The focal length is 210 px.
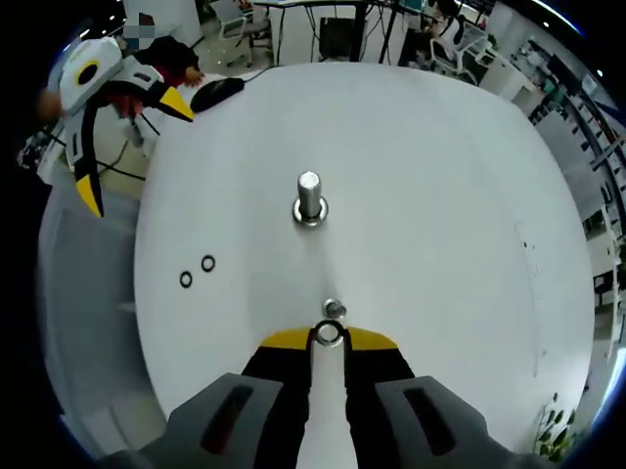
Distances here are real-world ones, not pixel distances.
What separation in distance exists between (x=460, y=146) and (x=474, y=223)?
149 millimetres

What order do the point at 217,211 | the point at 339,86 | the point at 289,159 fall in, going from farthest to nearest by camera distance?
the point at 339,86 > the point at 289,159 > the point at 217,211

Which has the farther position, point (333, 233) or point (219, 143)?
point (219, 143)

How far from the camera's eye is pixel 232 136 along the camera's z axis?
0.853ft

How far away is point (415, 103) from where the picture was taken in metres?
0.301

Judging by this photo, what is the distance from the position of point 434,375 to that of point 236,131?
0.414m

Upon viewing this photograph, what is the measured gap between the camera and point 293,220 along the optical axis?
22.0 centimetres

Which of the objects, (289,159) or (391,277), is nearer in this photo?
(391,277)

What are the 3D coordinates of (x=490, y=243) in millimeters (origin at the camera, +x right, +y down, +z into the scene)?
(235, 6, 217)

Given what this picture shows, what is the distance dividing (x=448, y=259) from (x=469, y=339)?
0.104 m

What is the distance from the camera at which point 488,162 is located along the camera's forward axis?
26.6cm

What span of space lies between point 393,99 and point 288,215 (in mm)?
297

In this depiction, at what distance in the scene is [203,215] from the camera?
0.722 feet

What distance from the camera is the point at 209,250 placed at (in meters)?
0.207

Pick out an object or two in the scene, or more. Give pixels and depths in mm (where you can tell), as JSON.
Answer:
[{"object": "small washer", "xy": [330, 333]}, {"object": "large bolt", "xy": [310, 198], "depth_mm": 170}]

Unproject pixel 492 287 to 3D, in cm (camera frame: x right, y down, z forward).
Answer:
(22.6, 6.4, 19.8)

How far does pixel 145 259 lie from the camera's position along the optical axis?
0.660ft

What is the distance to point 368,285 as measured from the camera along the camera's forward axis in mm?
200
